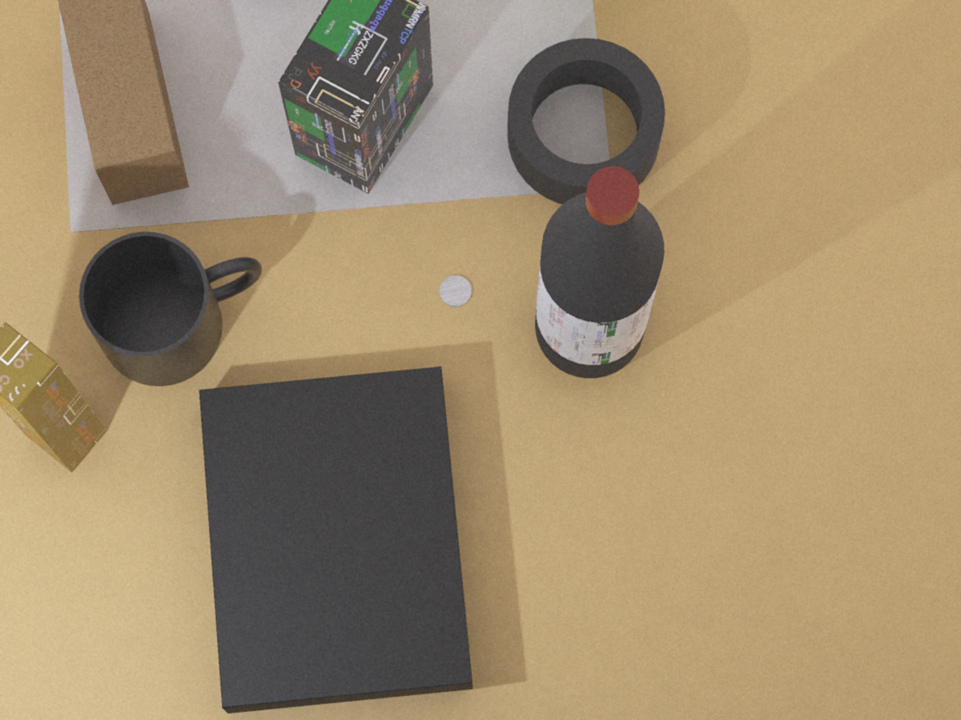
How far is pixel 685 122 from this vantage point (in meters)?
1.68

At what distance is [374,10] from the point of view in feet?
5.06

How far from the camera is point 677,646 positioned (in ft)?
5.23

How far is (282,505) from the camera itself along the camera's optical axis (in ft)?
5.17

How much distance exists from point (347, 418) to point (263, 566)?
114mm

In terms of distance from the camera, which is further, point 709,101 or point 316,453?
point 709,101

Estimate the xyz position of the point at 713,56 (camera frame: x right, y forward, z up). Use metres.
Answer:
(0.167, 1.694, 0.217)

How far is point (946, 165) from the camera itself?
5.493ft

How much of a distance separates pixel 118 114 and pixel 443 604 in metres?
0.40

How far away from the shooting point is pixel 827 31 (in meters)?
1.70

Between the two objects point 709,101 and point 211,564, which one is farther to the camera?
point 709,101

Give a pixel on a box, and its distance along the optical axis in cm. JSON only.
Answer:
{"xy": [358, 86], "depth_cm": 153.1}

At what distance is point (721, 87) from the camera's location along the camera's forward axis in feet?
5.54

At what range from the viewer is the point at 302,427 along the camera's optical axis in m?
1.59

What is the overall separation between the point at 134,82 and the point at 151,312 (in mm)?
160

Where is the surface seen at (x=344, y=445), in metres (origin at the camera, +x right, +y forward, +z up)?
(-0.091, 1.586, -0.057)

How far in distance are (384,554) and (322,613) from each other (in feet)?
0.18
